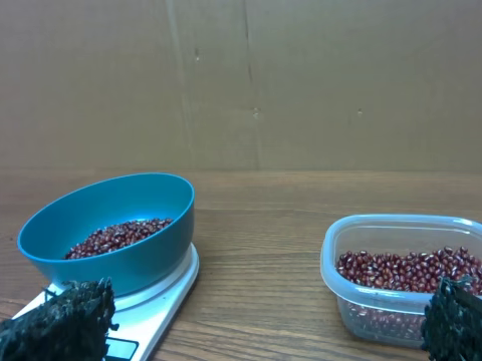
the white kitchen scale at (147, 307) in-plane gripper correction (cm): left by 12; down by 17
the bright blue bowl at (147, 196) from gripper fingertips (cm): 35
the white kitchen scale distance along gripper axis (cm): 16
